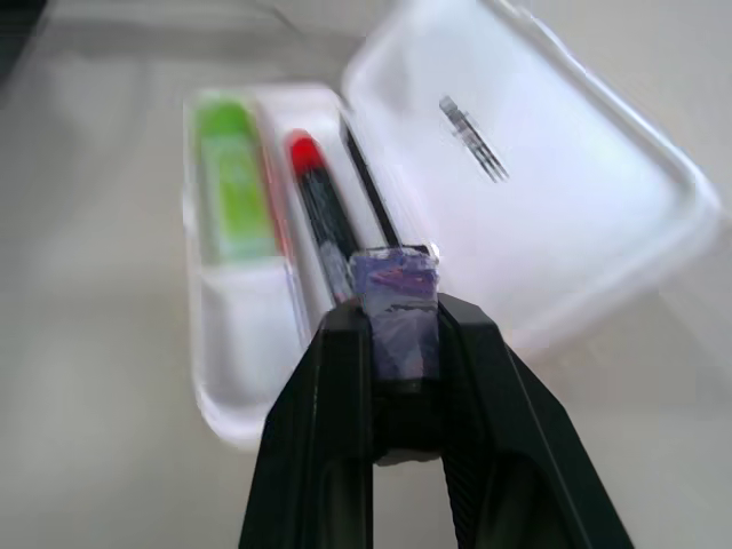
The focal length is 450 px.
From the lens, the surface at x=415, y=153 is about 0.229 meters away.
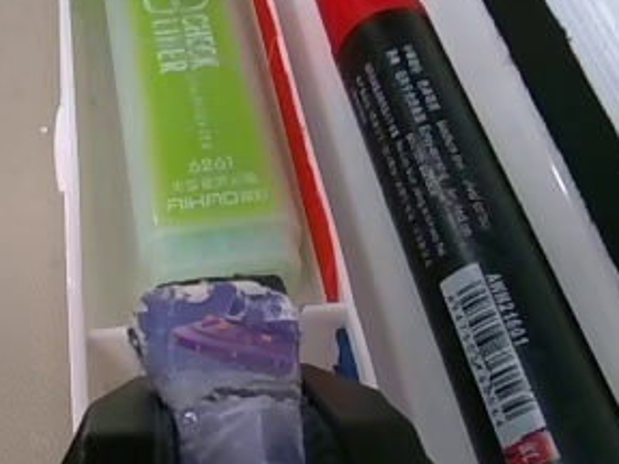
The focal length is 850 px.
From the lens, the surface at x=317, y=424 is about 0.082 meters away.
